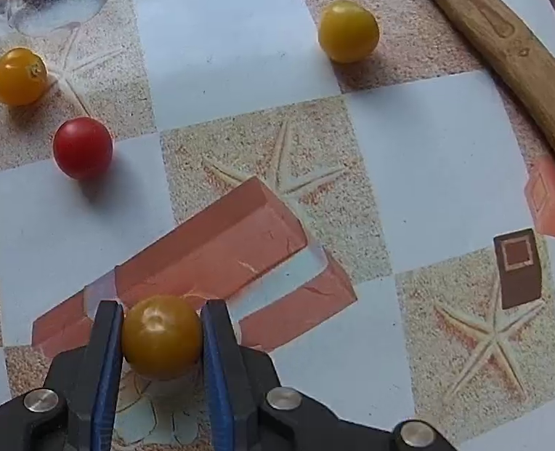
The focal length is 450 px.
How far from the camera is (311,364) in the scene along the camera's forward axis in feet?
0.44

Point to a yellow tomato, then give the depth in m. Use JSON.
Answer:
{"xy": [161, 336], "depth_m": 0.105}

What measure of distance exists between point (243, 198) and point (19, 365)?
9.4cm

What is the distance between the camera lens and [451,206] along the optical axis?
0.485ft

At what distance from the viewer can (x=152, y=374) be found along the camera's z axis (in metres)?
0.11

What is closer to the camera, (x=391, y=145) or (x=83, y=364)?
(x=83, y=364)

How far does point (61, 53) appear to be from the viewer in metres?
0.15

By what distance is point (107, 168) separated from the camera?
141mm

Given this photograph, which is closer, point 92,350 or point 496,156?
point 92,350

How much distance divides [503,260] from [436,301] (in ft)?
0.10

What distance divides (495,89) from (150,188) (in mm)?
138

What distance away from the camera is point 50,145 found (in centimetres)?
14.2

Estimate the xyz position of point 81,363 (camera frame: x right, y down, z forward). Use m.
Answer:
(-0.040, 0.030, 0.085)

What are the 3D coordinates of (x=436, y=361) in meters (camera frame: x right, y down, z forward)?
(0.055, 0.044, 0.138)

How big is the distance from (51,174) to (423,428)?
0.14 metres

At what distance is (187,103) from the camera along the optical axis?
148 millimetres

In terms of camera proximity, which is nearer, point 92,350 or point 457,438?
point 92,350

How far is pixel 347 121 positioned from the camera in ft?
0.49
